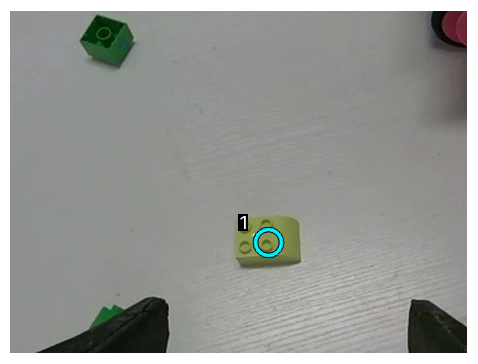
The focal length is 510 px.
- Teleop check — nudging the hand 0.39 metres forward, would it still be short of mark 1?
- no
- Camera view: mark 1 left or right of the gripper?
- left
